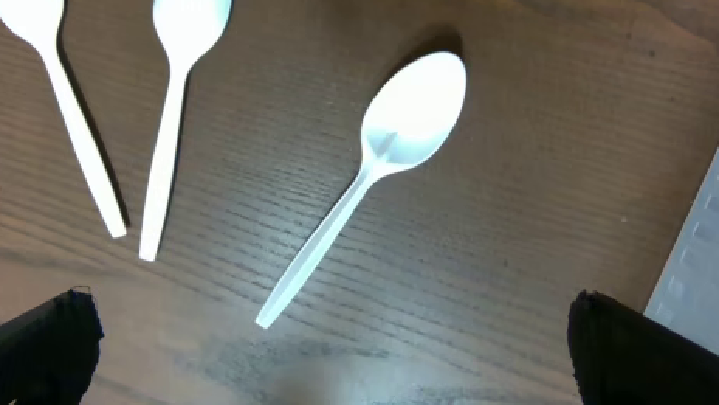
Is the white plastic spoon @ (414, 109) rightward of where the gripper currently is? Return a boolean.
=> true
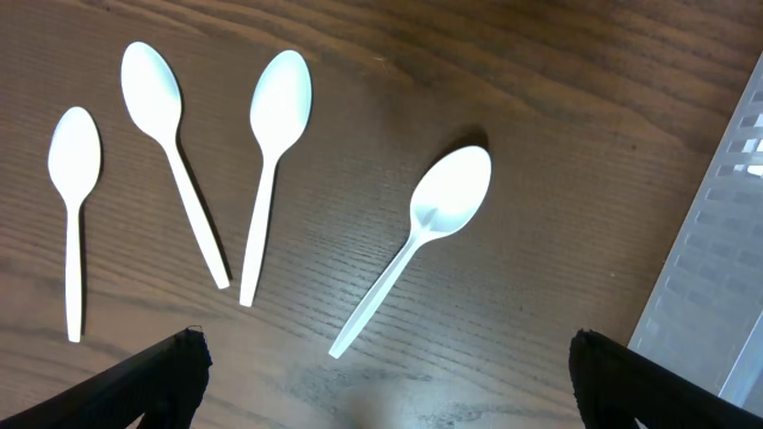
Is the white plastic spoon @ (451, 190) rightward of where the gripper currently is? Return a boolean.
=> true
